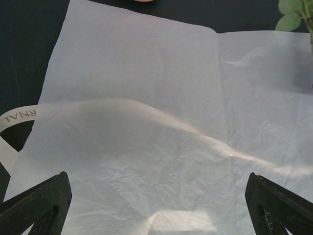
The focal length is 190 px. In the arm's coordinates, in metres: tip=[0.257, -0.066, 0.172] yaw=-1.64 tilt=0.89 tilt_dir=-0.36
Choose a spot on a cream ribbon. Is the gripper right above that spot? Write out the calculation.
Cream ribbon: pixel (17, 116)
Where the gripper would land: (115, 192)
Offset right in the picture ≈ -0.121 m
Offset up in the picture ≈ 0.078 m
Picture right, in the arm's axes = (cos(yaw), sin(yaw)) = (cos(-1.64), sin(-1.64)) = (-0.069, -0.998)
Picture up, in the arm's axes = (-sin(yaw), cos(yaw)) = (0.998, -0.069)
Move = offset right * picture right + offset up * picture up = -0.121 * (-0.069, -0.998) + 0.078 * (0.998, -0.069) = (0.086, 0.115) m
Target = tip + move = (0.257, -0.066) + (0.086, 0.115) = (0.343, 0.049) m
Distance to move = sqrt(0.086^2 + 0.115^2) = 0.144 m
Lined up (within 0.02 m)? 0.144 >= 0.02, so no
